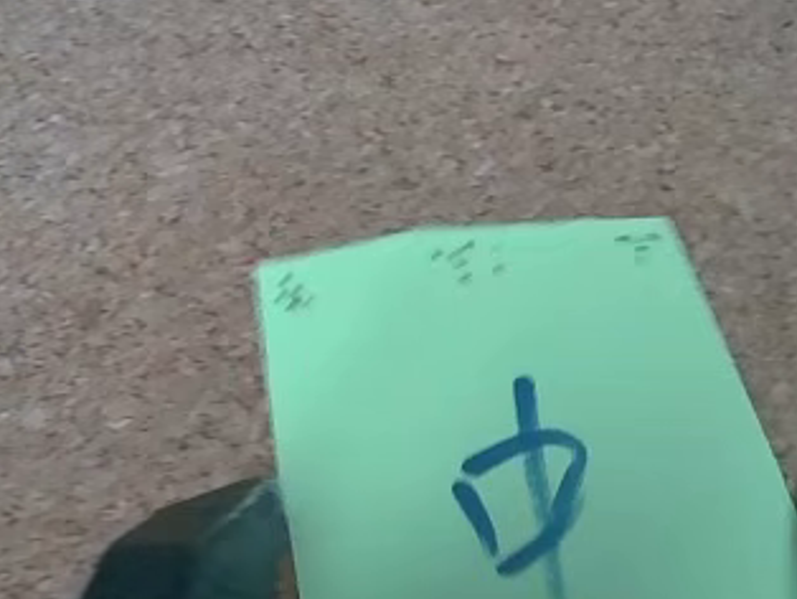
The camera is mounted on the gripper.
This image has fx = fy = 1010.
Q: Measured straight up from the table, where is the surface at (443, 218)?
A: about 0.000 m
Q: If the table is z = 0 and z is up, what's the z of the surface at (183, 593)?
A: about 0.020 m
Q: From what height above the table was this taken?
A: about 0.095 m
